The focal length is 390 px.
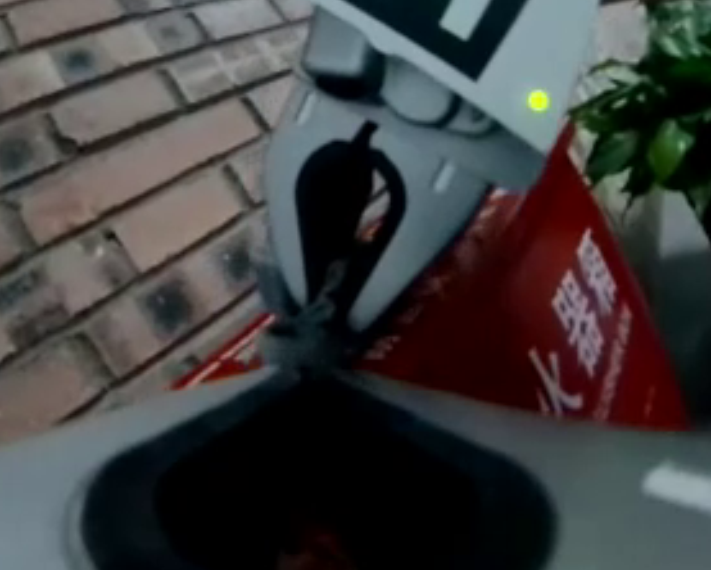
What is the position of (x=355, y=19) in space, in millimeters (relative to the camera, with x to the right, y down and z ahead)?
(2, -75, 94)

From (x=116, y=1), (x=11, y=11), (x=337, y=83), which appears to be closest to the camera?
(x=337, y=83)

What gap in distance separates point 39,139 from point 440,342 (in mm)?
331

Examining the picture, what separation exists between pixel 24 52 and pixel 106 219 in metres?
0.184

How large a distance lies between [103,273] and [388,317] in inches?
8.98

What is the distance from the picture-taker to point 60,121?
248 millimetres

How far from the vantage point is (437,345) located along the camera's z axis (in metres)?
0.174

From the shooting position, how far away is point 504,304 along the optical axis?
21.2 cm

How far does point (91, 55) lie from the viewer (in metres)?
0.264

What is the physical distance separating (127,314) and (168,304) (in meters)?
0.034

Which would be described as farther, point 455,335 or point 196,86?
point 196,86

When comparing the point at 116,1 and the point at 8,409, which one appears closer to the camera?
the point at 8,409

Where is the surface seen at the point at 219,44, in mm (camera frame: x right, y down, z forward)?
(-144, -257, 346)

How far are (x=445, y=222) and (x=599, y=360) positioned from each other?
20.7 centimetres

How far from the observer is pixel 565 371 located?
9.51 inches

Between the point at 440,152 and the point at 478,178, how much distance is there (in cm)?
1.6

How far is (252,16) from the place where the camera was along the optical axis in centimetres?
37.5

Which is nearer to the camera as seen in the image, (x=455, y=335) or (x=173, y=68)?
(x=455, y=335)

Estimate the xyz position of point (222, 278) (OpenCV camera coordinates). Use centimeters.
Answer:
(-11.5, -0.3, 32.6)

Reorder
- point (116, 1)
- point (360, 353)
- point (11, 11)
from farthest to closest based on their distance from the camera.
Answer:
1. point (116, 1)
2. point (11, 11)
3. point (360, 353)

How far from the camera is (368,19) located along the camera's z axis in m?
0.093

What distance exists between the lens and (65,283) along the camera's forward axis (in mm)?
249

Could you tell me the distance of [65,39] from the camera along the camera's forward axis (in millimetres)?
248
